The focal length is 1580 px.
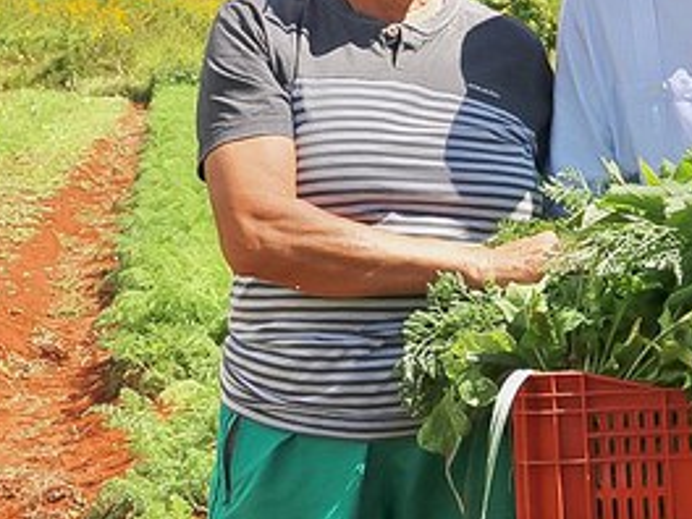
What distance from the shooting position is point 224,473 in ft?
8.64

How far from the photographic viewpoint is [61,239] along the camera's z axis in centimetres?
1248

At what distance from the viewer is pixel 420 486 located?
2480 mm

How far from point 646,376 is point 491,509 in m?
0.54

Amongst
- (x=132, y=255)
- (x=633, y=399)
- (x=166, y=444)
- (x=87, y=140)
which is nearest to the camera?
(x=633, y=399)

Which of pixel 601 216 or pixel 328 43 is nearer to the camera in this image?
pixel 601 216

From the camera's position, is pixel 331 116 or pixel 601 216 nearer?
pixel 601 216

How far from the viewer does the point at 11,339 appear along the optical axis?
9.29m

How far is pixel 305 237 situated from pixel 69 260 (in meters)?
9.61

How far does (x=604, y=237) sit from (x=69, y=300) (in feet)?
28.9

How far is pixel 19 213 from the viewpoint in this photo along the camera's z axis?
13.1 meters

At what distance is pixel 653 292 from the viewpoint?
6.24 feet

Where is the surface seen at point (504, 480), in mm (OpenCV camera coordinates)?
(231, 324, 2318)

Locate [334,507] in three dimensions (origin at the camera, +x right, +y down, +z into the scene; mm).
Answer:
(-15, 379, 2472)

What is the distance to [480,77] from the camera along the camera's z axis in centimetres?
254

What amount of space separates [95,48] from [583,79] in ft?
91.2

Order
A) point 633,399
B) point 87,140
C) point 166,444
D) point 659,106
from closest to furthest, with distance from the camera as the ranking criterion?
point 633,399, point 659,106, point 166,444, point 87,140

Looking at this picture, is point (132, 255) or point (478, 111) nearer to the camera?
point (478, 111)

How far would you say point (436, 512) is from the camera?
2.50m

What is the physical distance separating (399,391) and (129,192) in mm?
12319

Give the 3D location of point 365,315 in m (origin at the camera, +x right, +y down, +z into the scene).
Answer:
(0.03, 0.09, 2.44)

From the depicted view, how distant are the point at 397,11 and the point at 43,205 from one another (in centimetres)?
1142

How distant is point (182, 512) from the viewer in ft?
18.6
